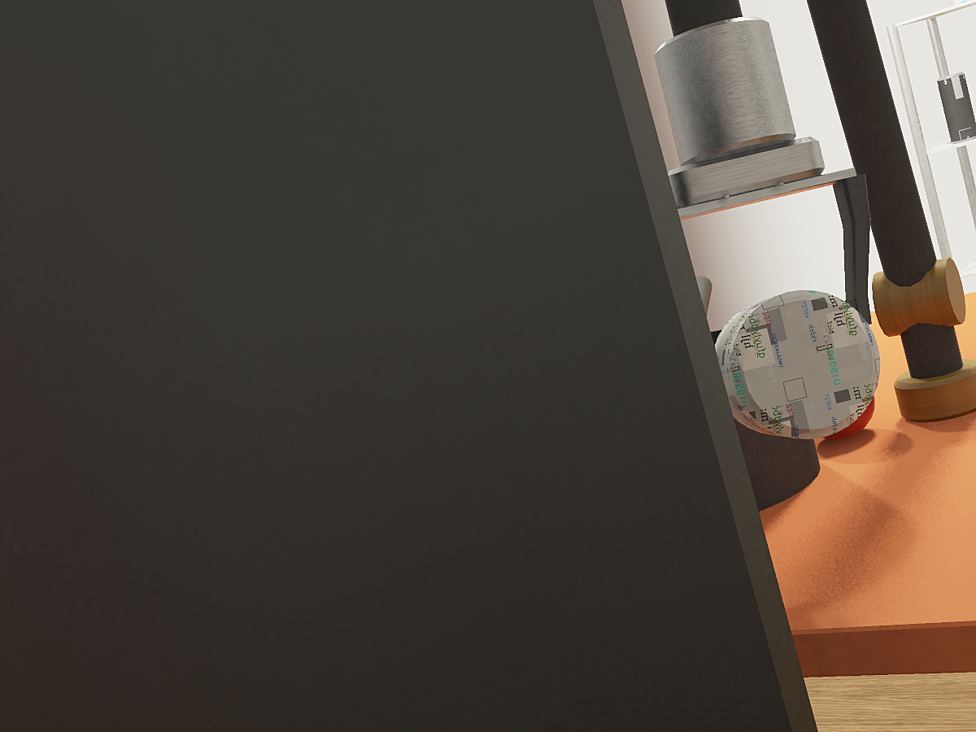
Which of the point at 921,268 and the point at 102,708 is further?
the point at 921,268

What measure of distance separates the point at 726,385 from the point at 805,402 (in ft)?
0.167

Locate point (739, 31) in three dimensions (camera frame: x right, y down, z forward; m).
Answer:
(0.150, -0.200, 0.763)

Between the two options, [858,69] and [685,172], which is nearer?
[685,172]

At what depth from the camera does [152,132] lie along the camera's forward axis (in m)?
0.481

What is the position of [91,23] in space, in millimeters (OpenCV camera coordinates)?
(-149, -129, 482)

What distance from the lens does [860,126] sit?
3.392ft

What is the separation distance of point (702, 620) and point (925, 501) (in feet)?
1.733

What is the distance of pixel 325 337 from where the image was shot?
466 mm

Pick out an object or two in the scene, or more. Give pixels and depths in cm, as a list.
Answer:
- jar (799, 364): 74.6 cm

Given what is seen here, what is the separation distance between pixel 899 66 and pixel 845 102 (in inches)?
64.80

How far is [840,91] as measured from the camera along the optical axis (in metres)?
1.033

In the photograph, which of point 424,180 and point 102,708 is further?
point 102,708

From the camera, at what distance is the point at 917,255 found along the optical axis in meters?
1.056

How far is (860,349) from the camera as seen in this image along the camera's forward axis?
0.746 meters

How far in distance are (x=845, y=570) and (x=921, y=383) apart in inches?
12.48

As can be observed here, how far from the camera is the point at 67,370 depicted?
54.2 centimetres

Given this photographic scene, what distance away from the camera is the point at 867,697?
8.724 ft
